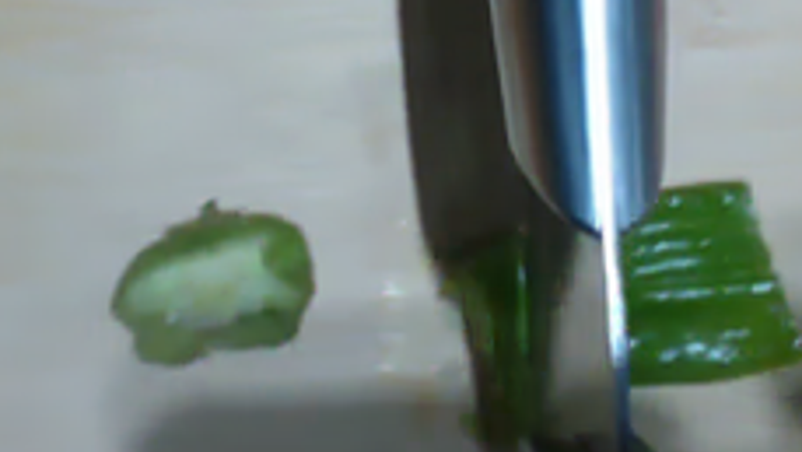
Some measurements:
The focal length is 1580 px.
[INFO] the chili pepper at (211, 292) estimated length (meters): 0.04
